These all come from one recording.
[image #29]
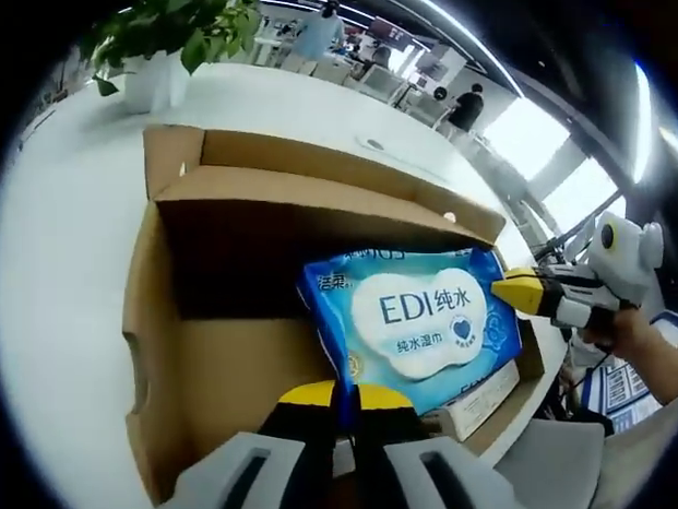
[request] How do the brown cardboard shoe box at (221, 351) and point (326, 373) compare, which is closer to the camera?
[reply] brown cardboard shoe box at (221, 351)
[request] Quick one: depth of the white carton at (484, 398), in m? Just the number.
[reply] 0.120
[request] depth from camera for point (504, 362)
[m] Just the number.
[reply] 0.134
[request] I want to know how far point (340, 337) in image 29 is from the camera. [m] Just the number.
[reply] 0.111
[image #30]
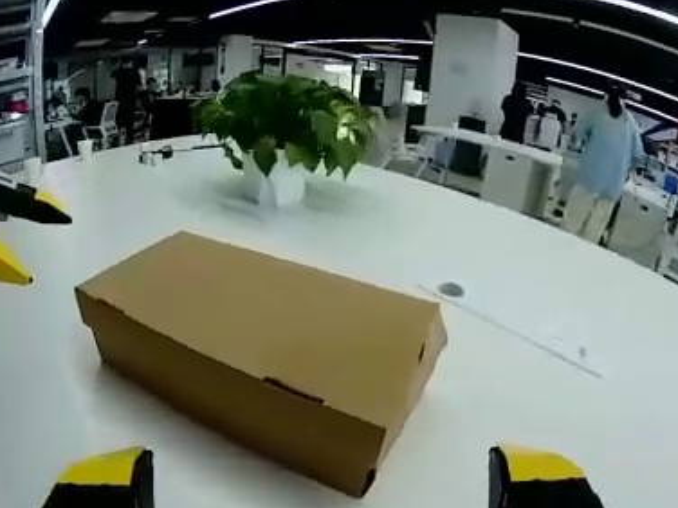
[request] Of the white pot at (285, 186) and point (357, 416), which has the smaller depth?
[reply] point (357, 416)
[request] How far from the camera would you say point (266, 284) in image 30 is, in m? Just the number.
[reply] 0.324
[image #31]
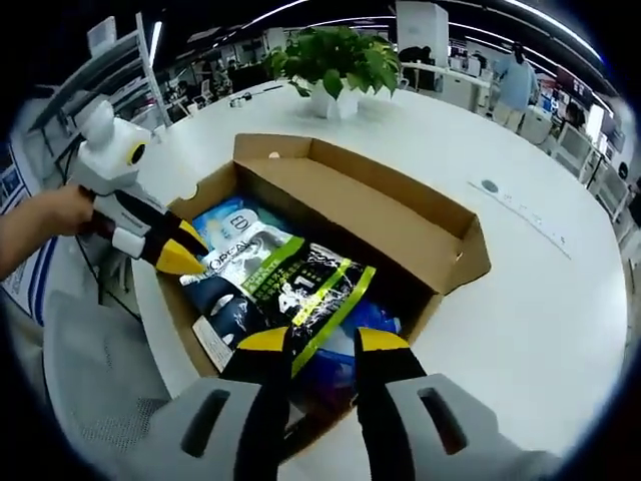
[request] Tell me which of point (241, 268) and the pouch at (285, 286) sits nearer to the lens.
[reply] pouch at (285, 286)
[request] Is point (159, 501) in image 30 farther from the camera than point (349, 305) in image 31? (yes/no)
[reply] yes
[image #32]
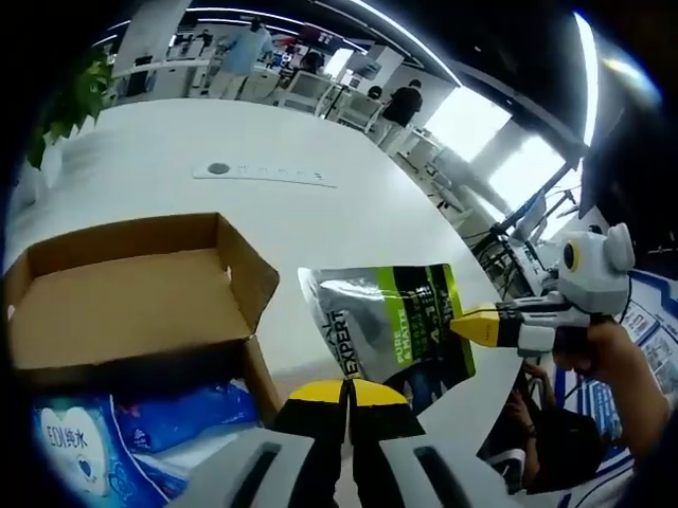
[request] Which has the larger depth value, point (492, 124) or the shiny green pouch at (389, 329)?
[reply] point (492, 124)
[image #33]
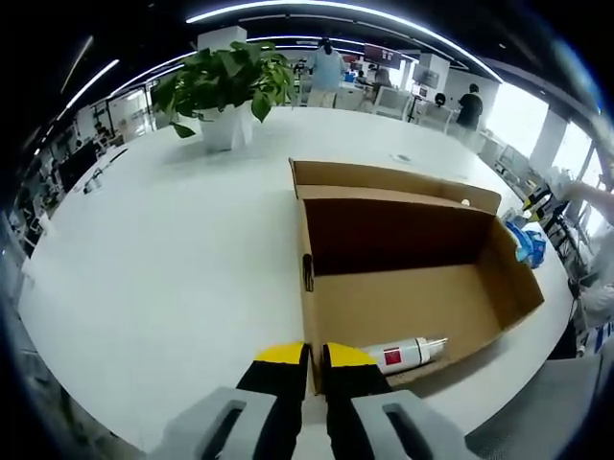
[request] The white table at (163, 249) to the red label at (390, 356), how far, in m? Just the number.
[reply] 0.314
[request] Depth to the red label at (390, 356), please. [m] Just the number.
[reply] 0.147
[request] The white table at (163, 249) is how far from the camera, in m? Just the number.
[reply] 0.235
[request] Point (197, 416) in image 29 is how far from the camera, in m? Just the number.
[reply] 0.096
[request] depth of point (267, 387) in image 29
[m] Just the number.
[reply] 0.129
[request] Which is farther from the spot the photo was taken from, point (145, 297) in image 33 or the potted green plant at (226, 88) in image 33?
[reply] potted green plant at (226, 88) in image 33
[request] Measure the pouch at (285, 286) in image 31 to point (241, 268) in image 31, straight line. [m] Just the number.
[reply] 0.055
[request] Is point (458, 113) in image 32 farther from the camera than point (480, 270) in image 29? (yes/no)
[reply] yes
